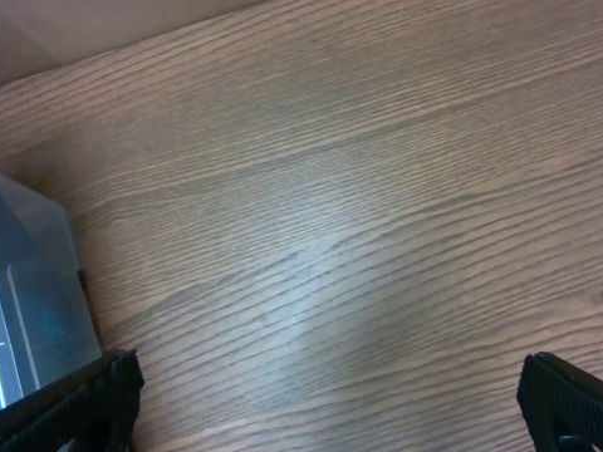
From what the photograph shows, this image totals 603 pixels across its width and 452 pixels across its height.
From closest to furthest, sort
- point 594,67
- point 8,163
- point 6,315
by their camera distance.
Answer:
1. point 6,315
2. point 594,67
3. point 8,163

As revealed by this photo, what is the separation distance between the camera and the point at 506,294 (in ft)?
1.129

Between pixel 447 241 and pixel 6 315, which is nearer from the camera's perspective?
pixel 6 315

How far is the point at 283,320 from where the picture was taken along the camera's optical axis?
1.178 feet

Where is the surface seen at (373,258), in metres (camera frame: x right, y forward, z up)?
(0.065, 0.361, -0.029)

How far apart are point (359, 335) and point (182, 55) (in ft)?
1.053

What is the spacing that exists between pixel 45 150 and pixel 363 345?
13.95 inches

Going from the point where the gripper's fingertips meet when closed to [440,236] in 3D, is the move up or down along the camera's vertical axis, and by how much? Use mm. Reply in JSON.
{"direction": "up", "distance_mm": 25}

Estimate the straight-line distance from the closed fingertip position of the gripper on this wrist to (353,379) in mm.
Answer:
271

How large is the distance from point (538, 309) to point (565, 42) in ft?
0.861

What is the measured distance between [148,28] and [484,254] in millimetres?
389

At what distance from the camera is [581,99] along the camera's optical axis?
0.368 m

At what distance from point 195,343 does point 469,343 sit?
0.779ft

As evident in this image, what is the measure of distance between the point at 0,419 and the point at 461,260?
0.344 m

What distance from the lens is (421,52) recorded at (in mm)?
391

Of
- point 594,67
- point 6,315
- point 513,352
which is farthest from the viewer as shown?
point 594,67

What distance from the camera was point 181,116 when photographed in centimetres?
40.3

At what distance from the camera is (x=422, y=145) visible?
14.76 inches

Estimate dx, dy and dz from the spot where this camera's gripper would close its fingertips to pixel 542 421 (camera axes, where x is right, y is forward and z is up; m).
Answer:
(0.045, -0.012, -0.007)

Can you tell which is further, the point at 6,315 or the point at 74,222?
the point at 74,222

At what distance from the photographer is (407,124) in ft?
1.246

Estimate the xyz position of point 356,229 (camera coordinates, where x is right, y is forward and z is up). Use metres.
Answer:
(0.050, 0.367, -0.003)

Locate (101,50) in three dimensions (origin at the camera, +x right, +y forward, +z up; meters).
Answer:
(-0.201, 0.421, 0.176)

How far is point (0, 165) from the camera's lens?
411 millimetres

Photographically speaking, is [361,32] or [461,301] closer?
[461,301]

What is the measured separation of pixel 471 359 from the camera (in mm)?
338

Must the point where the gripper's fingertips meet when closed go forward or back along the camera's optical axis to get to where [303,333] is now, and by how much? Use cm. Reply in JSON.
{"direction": "forward", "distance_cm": 26.1}
